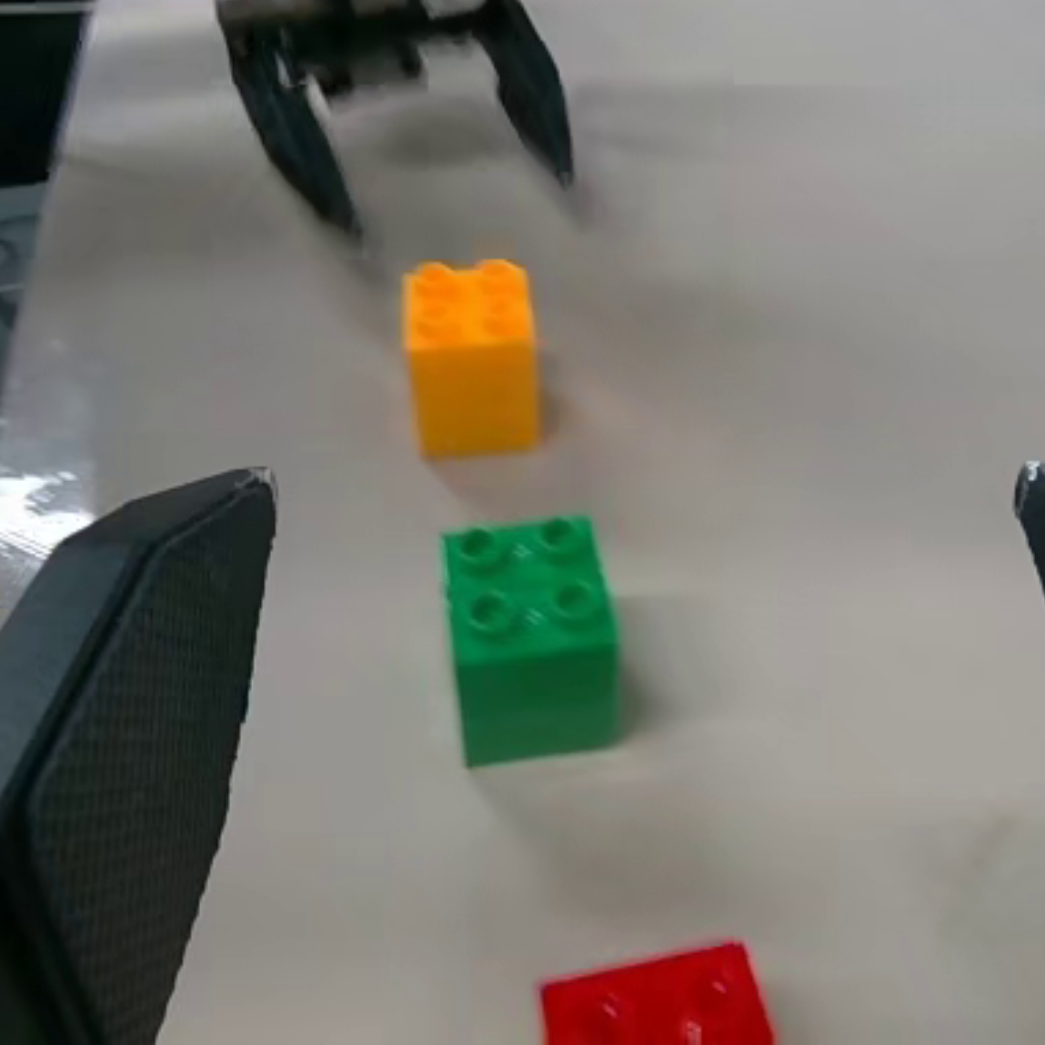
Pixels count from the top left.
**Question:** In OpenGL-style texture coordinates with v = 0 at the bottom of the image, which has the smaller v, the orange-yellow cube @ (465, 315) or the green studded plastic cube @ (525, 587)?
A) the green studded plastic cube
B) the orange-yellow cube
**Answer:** A

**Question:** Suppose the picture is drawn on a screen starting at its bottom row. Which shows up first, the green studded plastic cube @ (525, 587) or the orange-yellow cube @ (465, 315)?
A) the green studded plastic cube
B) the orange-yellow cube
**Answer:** A

